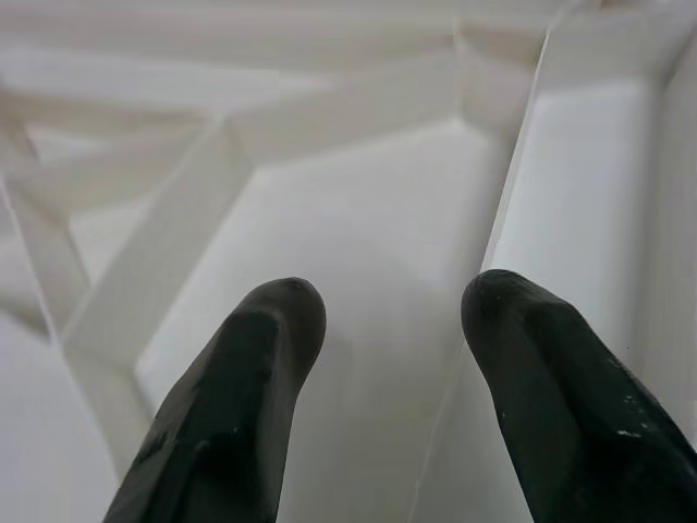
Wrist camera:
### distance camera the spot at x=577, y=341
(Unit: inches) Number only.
2.6

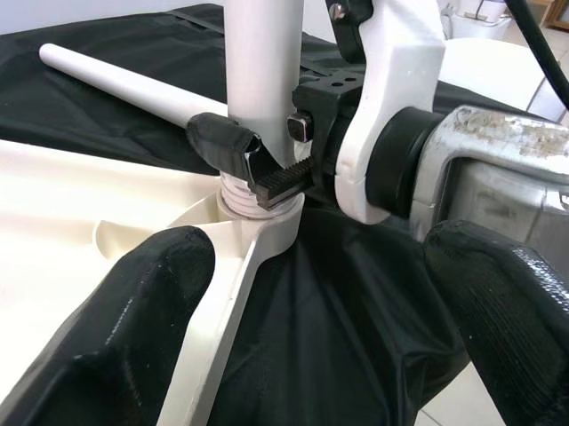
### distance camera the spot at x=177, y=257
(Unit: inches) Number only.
3.0

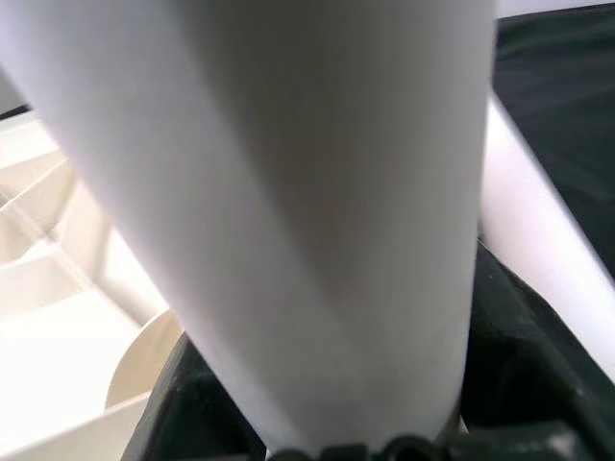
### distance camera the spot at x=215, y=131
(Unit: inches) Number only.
1.7

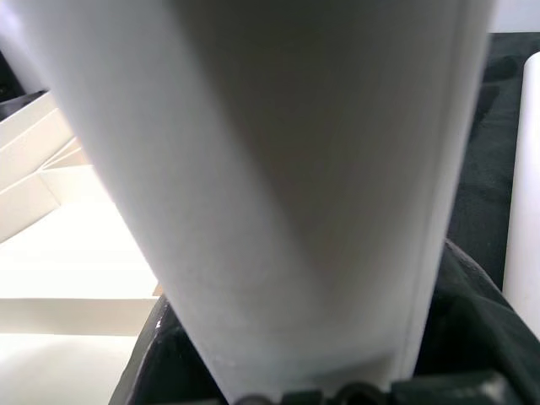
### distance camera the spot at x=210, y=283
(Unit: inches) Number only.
2.3

